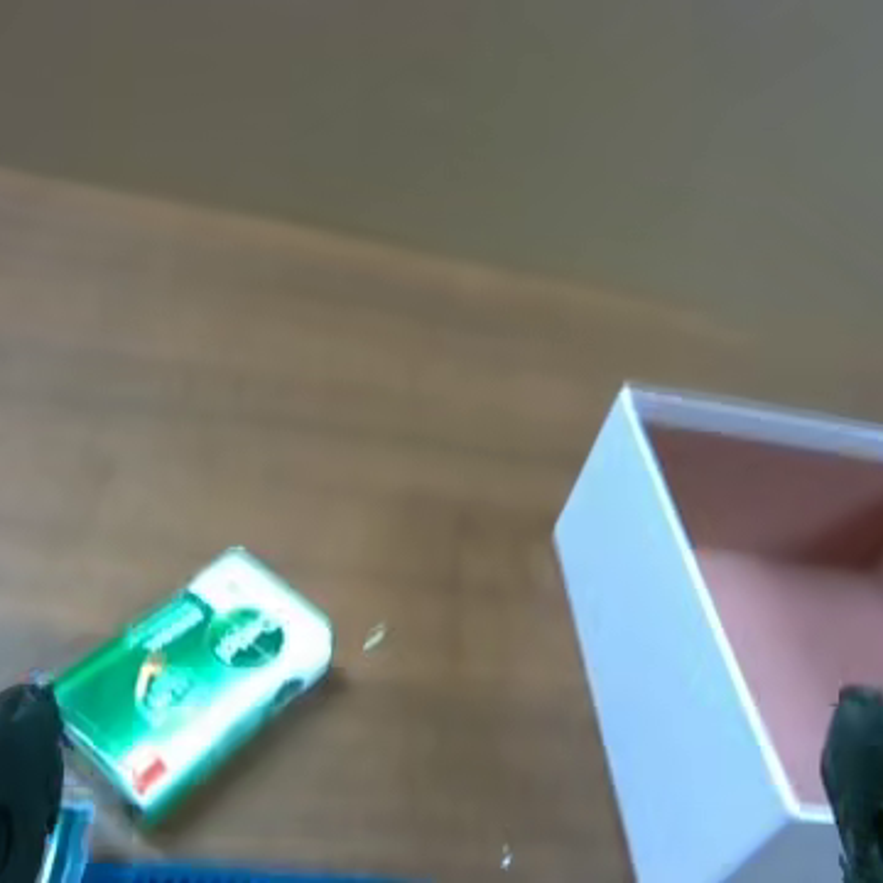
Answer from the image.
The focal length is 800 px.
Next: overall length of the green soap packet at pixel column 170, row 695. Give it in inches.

Maybe 3.5 inches.

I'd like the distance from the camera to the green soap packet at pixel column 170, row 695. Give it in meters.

Maybe 0.259 meters.

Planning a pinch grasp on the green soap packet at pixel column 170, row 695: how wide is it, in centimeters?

I'd estimate 5.5 centimeters.

